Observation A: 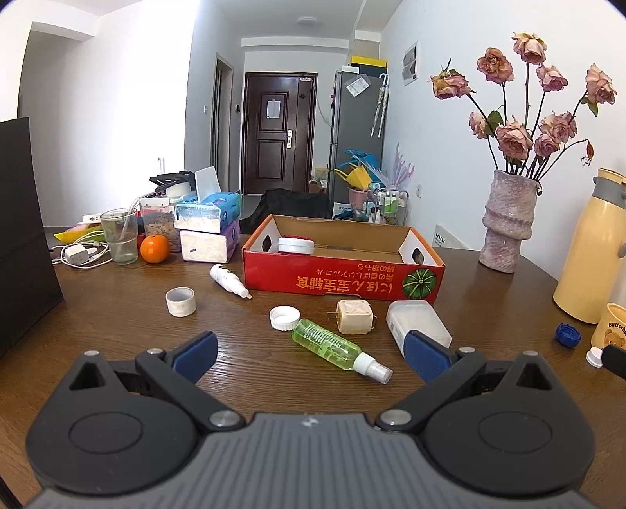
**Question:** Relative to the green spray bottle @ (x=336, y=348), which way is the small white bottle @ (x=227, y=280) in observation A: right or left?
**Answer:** left

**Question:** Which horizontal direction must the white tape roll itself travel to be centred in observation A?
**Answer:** right

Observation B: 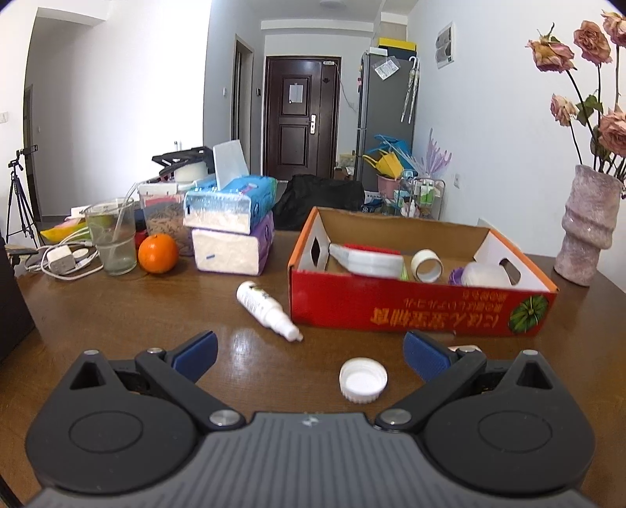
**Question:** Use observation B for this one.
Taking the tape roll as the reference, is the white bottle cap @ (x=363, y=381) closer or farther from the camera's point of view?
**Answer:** closer

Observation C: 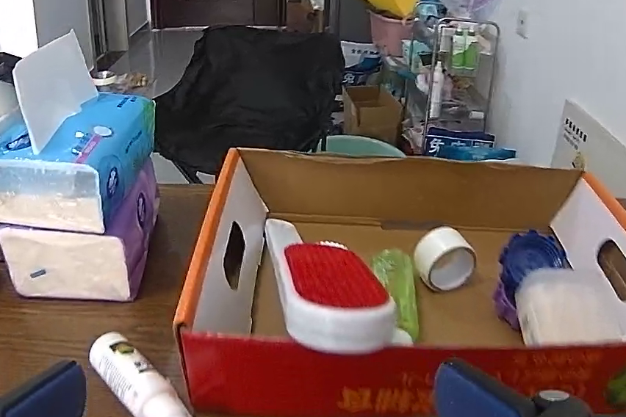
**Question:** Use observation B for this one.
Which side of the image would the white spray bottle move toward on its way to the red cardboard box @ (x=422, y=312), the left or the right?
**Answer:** right

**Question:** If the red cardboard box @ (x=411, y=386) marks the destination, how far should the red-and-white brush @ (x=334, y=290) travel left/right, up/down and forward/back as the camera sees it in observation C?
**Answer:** right by 1.9 inches, down by 2.2 inches, forward by 0.7 inches

